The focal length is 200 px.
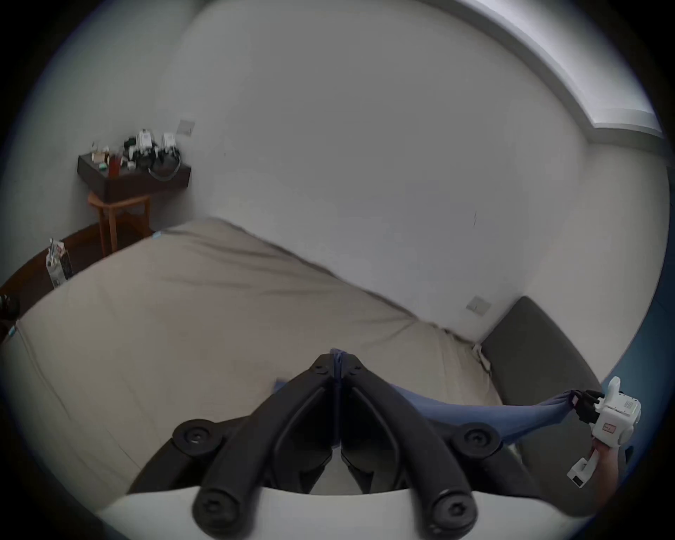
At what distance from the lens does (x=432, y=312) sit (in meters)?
1.10

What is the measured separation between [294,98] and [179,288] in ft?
3.20

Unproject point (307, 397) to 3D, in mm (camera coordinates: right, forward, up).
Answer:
(-12, 71, -51)

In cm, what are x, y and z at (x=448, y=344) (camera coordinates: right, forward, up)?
(64.0, 99.8, -42.7)

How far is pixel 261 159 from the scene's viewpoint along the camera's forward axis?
876 millimetres

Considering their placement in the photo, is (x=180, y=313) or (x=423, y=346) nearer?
(x=180, y=313)

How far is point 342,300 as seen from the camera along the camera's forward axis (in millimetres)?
921

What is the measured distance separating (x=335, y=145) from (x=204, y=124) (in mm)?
839

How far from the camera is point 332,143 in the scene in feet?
2.65

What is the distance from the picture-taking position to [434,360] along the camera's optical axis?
0.82 m

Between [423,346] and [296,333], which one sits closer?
[296,333]

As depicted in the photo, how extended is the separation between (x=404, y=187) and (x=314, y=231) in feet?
1.63

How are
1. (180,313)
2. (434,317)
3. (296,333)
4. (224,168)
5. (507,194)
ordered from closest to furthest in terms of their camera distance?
(180,313) → (296,333) → (507,194) → (224,168) → (434,317)

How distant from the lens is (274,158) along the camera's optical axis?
0.87m

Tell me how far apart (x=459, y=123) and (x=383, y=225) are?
0.66 metres

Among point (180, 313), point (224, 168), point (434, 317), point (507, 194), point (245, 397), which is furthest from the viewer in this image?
point (434, 317)

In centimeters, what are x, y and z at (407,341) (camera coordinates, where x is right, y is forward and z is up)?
(32.8, 86.7, -33.4)

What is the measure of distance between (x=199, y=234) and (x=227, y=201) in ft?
0.93

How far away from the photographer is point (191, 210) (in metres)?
1.05

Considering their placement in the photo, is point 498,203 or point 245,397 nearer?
point 245,397

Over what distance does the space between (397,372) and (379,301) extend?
457 millimetres

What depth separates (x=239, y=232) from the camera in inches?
39.57

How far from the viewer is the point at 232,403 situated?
0.35m
